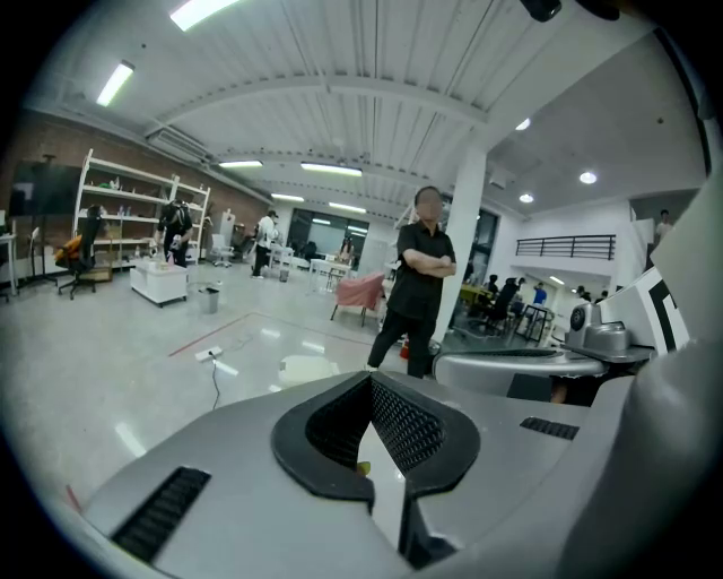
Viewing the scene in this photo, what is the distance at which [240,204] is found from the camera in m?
4.39

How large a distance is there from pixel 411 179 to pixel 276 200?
450.3cm

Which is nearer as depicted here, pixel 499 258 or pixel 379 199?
pixel 379 199

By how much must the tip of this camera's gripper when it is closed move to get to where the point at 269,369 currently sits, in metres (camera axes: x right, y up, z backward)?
(-0.767, -0.574, -1.061)

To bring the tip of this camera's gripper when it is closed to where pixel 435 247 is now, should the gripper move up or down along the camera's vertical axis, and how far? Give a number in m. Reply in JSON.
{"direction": "up", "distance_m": 0.343}

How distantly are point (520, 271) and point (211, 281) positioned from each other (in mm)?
9937

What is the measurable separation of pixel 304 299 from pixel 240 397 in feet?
7.63

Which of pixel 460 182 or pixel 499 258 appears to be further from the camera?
pixel 499 258

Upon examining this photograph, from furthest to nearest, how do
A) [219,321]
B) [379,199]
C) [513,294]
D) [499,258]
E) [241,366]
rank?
[499,258] > [379,199] > [513,294] > [219,321] > [241,366]

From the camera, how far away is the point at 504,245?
18.305ft

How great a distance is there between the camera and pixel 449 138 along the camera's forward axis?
1703mm

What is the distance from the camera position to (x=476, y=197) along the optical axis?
4.972 feet

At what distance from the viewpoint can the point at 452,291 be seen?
5.611 ft

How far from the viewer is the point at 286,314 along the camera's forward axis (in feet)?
7.22

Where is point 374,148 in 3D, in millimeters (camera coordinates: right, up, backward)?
(139, 2322, -2348)

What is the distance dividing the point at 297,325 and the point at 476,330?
2.97 meters

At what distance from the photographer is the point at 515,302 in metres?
3.02

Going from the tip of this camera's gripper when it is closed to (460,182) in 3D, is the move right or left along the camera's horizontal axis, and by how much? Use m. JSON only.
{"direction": "right", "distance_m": 1.052}

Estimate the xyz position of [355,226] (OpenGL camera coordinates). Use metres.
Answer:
(-0.333, 1.961, -5.140)

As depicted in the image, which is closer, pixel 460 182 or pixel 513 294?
pixel 460 182

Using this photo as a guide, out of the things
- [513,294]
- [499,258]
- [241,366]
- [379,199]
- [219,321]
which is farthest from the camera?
[499,258]

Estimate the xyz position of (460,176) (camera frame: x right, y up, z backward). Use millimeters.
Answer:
(1081, 1293, -1608)

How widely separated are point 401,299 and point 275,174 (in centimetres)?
505.8

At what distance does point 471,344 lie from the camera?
2.15 metres

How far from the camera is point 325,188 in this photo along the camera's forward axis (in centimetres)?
459.9

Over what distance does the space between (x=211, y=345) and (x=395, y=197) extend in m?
4.91

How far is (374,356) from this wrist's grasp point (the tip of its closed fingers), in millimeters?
1395
